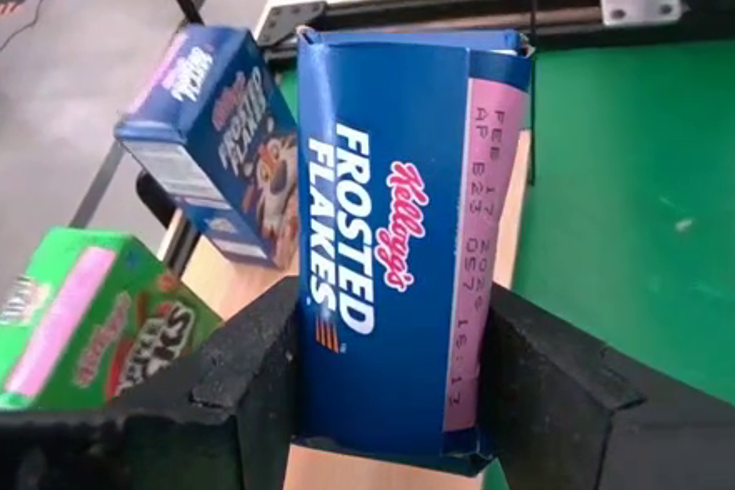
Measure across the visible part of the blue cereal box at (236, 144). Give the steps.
Real span: about 7.7 cm
Endpoints: (176, 200), (284, 101)
Span in the image = sqrt((284 - 176)^2 + (200 - 101)^2) = 147 px
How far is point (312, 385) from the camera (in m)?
0.089
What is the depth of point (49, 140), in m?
2.001
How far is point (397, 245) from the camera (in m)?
0.081
